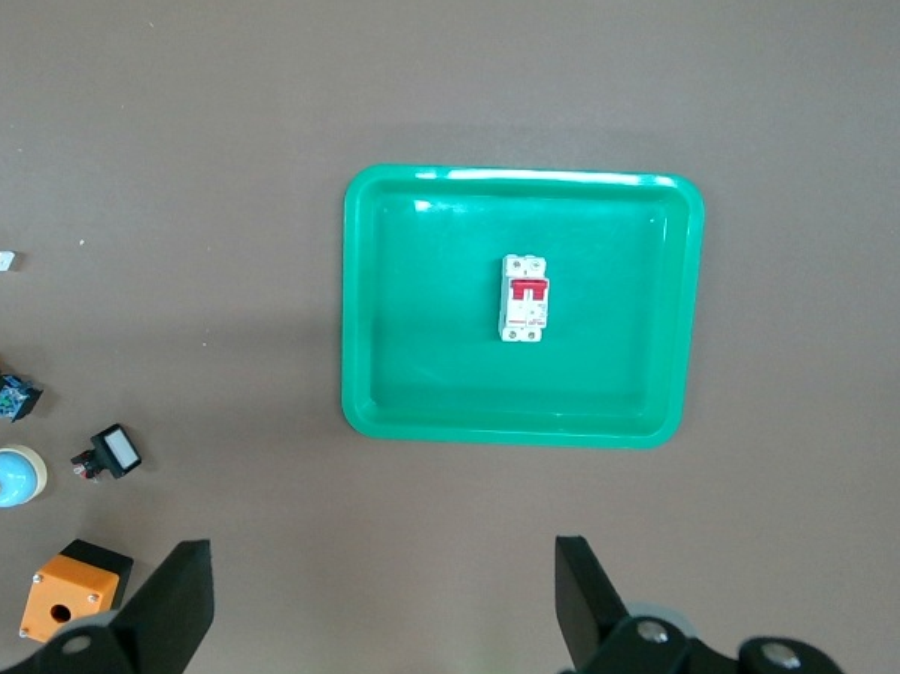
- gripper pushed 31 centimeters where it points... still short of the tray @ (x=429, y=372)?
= Yes.
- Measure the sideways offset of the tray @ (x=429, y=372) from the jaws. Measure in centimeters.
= right: 2.3
